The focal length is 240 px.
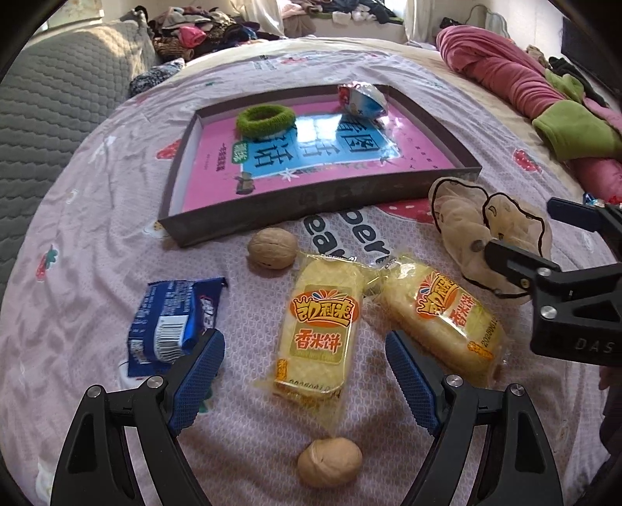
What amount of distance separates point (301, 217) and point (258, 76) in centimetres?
42.1

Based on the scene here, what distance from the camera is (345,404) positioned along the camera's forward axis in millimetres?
113

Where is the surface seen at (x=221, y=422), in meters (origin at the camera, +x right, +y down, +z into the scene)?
(-0.048, 0.087, 0.109)

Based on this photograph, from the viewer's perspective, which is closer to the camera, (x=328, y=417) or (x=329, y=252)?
(x=328, y=417)

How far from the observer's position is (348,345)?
0.364ft

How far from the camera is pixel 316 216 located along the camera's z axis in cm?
19.2

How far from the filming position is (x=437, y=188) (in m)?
0.16

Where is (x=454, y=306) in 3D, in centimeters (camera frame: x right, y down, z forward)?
(7.8, 2.1, 10.9)

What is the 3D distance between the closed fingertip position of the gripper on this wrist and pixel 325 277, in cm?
3.1

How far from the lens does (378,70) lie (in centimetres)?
36.8

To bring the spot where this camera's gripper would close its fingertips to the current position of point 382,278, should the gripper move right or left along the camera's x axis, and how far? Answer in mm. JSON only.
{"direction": "right", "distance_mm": 42}

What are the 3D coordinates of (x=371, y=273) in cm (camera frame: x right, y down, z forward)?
(3.6, 0.4, 13.3)

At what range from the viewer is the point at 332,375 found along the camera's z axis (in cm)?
10.4

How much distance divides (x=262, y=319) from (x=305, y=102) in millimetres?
313

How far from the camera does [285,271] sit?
16.7 centimetres

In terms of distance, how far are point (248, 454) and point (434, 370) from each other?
10.3cm

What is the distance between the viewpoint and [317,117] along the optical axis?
27.3 centimetres

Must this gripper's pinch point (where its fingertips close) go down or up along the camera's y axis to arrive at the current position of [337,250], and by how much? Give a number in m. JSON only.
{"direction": "up", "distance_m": 0.046}

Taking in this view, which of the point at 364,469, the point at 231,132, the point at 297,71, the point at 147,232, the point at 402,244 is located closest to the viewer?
the point at 364,469

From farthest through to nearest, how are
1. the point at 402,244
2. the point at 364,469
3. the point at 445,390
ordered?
the point at 402,244 > the point at 364,469 > the point at 445,390

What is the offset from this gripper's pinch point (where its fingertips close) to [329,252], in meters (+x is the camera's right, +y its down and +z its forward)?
(0.017, -0.045, 0.044)

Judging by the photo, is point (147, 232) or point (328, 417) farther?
point (147, 232)

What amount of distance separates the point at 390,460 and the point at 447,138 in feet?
1.00

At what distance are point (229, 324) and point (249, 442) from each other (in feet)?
0.24

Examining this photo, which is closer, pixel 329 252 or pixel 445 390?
pixel 445 390

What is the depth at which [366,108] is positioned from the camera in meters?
0.24

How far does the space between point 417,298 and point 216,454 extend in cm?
14.2
